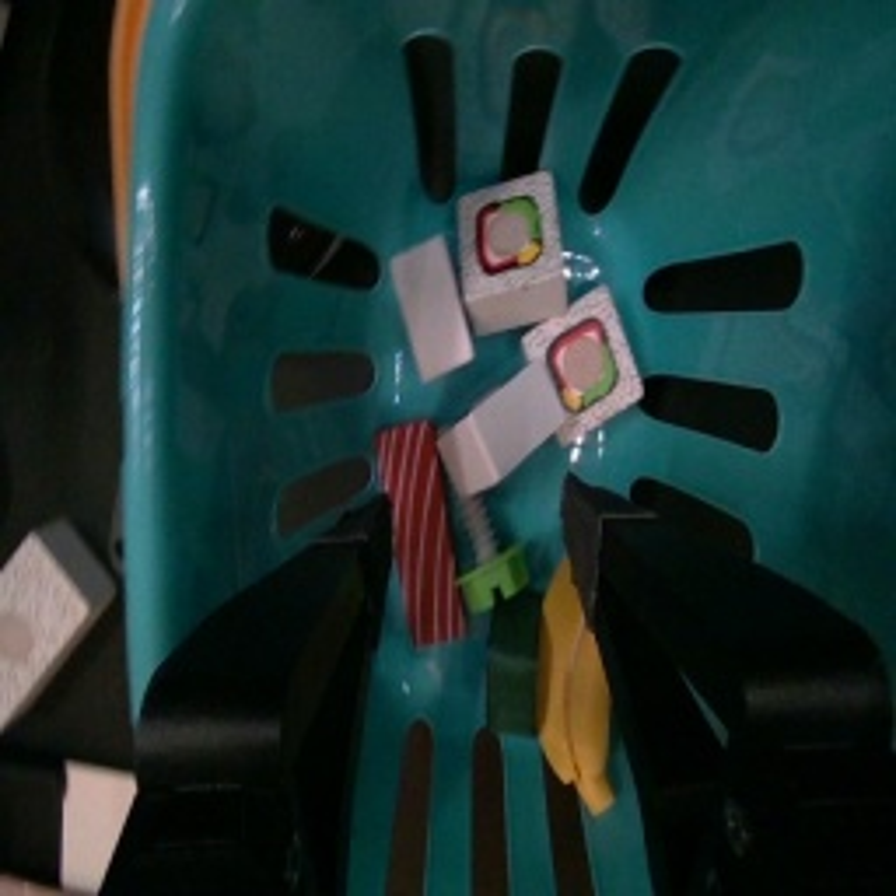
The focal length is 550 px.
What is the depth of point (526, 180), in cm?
21.6
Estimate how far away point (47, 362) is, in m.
0.25
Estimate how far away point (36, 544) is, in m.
0.23
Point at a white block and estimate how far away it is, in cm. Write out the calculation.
Pixel: (425, 281)
Endpoints: (403, 317), (460, 301)
Apparent size = √((460 - 403)² + (317 - 301)²) = 59 px
Physical size ≈ 2.3 cm
Distance from the camera = focal length · physical size / apparent size = 550 · 2.3 / 59 = 21.4 cm
